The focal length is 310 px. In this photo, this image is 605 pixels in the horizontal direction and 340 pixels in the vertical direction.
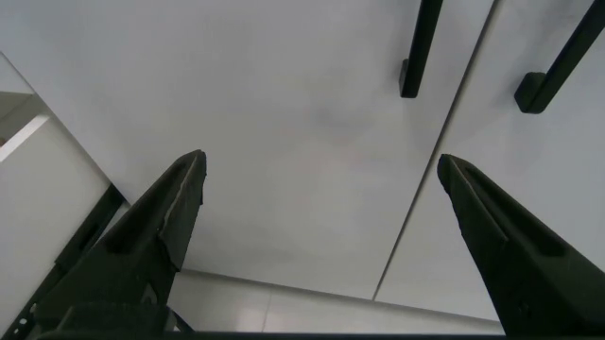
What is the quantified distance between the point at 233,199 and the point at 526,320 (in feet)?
1.000

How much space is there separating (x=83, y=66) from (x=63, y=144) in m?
0.135

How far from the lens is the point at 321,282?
468 mm

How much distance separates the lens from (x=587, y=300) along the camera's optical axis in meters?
0.064

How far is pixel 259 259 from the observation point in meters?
0.451

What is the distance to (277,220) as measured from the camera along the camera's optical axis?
363 millimetres

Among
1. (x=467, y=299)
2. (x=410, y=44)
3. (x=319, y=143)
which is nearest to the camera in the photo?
(x=410, y=44)

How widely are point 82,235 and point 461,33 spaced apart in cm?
48.2

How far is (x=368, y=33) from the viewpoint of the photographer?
0.189 m

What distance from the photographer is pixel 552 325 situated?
6.7 centimetres

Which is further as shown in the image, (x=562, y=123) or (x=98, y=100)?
(x=98, y=100)

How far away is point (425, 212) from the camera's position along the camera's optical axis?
29.7 cm

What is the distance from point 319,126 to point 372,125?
4.2cm

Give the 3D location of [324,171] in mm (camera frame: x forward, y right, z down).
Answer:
(284, 21, 2)

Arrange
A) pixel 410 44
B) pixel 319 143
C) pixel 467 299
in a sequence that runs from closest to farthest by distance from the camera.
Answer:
1. pixel 410 44
2. pixel 319 143
3. pixel 467 299

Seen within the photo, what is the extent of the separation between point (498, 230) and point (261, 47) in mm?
177

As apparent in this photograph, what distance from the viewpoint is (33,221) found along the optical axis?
13.76 inches

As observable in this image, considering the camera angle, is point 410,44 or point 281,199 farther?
point 281,199

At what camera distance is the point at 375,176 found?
275mm

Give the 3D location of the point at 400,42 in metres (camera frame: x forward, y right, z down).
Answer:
(0.188, 0.060, -0.077)

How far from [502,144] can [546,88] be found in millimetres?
68

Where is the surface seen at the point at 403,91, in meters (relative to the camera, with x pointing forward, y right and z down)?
(0.189, 0.062, -0.048)

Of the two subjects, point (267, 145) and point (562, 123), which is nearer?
point (562, 123)
